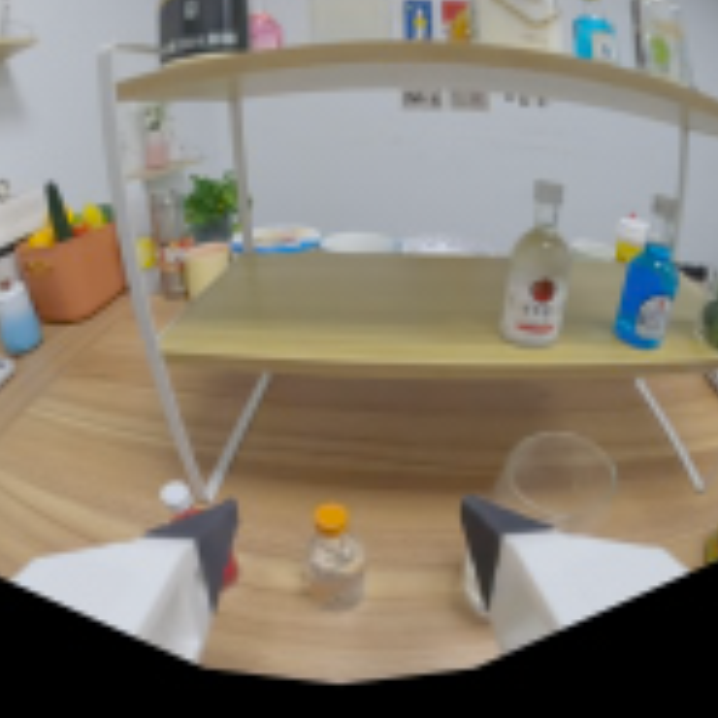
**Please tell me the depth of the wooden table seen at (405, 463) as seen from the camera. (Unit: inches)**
15.2 in

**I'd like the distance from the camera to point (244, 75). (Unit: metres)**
0.167 m

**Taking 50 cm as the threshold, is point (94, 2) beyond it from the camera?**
yes

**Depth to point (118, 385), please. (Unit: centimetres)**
48.7 cm

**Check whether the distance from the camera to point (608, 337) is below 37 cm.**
yes

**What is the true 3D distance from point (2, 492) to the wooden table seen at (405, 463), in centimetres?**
42.0 cm

